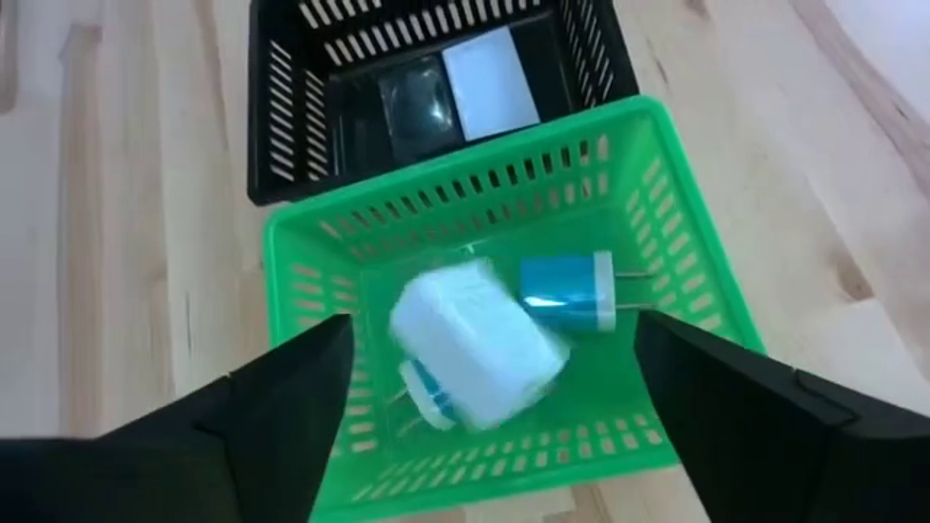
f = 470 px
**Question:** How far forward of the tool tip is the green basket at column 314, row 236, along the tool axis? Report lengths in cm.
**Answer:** The green basket at column 314, row 236: 9cm.

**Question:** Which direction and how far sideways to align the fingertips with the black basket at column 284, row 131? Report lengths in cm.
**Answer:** I'd say 9cm left.

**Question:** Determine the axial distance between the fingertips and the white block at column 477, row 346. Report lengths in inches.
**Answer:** 2in ahead.

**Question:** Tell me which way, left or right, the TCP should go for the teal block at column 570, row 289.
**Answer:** Right, as far as I can tell.

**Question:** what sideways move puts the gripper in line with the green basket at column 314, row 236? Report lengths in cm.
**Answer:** Roughly 7cm left.

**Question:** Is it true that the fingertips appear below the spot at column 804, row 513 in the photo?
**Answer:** No.

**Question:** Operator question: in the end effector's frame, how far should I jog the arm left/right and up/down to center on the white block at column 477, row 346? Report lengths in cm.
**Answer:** Move the gripper 1cm left and 3cm down.

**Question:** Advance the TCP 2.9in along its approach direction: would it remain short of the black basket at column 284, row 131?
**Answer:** Yes.

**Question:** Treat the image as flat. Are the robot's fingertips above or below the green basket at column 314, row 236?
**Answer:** In the image, the robot's fingertips are below the green basket at column 314, row 236.

